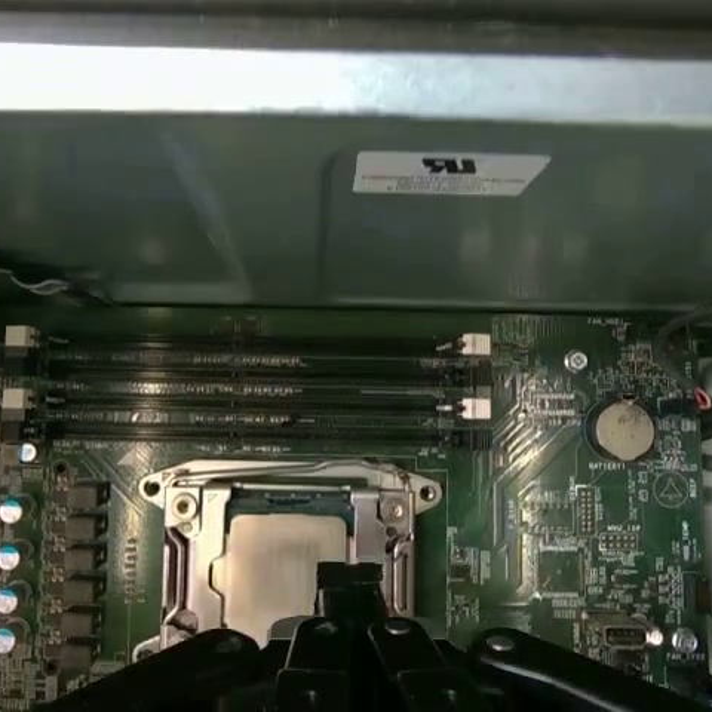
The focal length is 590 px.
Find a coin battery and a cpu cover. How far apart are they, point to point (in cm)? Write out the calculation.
Coin battery: at (620, 429), depth: about 19.7 cm
Cpu cover: at (285, 484), depth: about 19.8 cm
Difference in the image plane: about 11.4 cm
Depth difference = 19.8 - 19.7 = 0.1 cm
Straight-line distance = sqrt(difference in the image plane^2 + depth difference^2) = sqrt(11.4^2 + 0.1^2) = 11.4 cm
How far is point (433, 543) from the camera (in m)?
0.199
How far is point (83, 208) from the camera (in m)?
0.122
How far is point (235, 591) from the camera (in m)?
0.190
